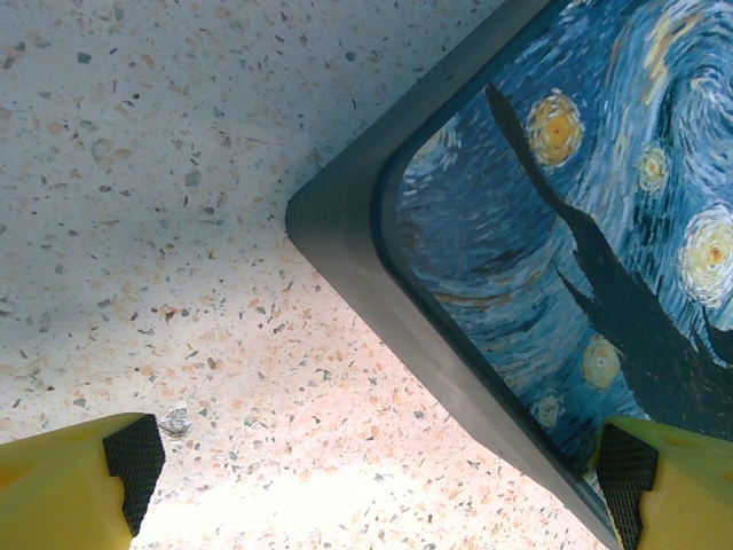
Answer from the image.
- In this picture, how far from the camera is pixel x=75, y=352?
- 11.9 centimeters
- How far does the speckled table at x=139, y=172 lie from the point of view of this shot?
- 12.1 centimeters
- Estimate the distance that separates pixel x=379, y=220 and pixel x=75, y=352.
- 9.8 centimeters
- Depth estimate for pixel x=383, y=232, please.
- 7.2 centimeters
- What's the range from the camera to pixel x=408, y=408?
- 16.0 centimeters
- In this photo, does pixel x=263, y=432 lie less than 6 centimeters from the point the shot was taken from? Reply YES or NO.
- NO
